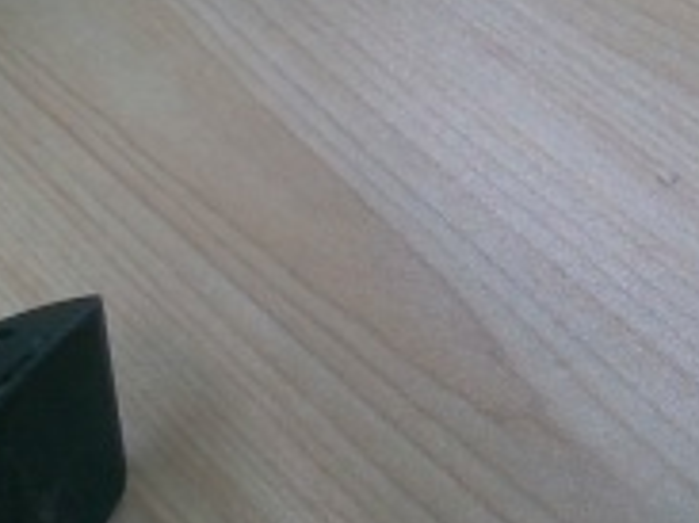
In this image, the depth of the surface at (372, 82) is roughly 12.1 centimeters.
In this image, the depth of the surface at (674, 475) is roughly 9.1 centimeters.
In this image, the depth of the surface at (490, 169) is roughly 11.2 centimeters.
In this image, the depth of the surface at (97, 59) is roughly 12.7 centimeters.
In this image, the depth of the surface at (292, 250) is roughly 10.9 centimeters.
